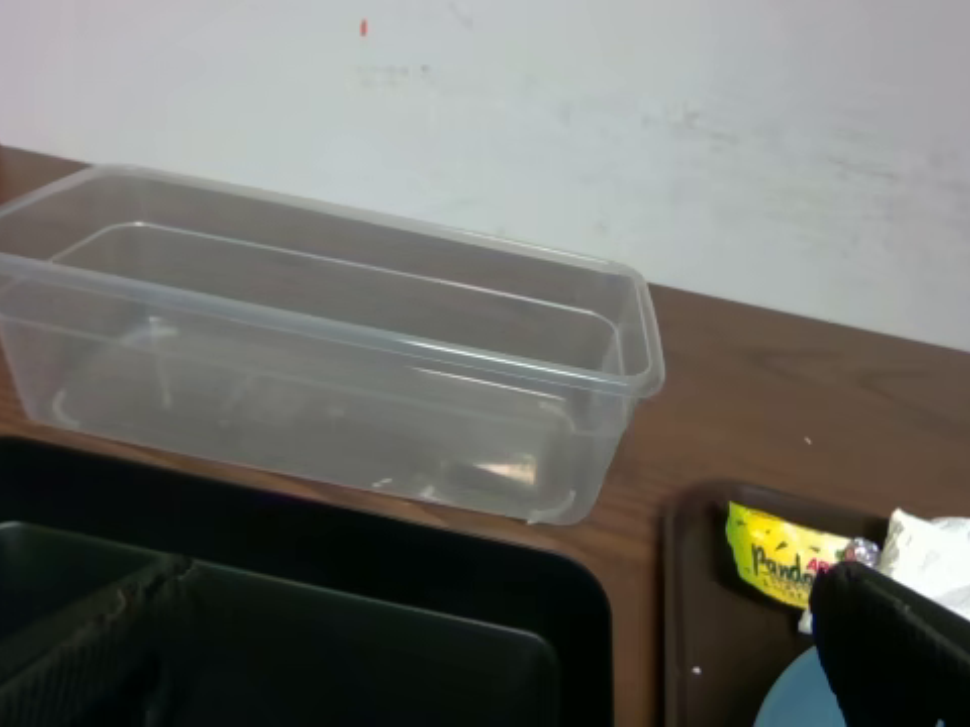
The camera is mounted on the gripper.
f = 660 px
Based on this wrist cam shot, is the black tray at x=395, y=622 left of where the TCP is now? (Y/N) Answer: Y
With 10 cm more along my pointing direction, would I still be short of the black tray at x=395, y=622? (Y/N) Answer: Y
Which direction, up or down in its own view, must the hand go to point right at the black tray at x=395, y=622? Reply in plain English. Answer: That's a move down.
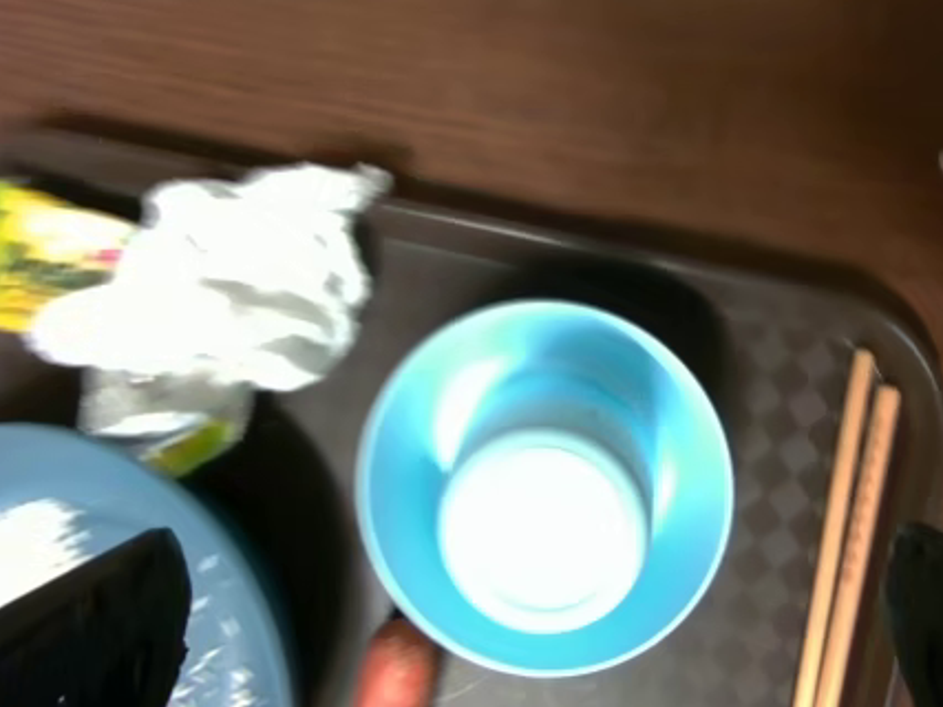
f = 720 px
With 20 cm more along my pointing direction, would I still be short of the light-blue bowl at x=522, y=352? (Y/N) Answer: N
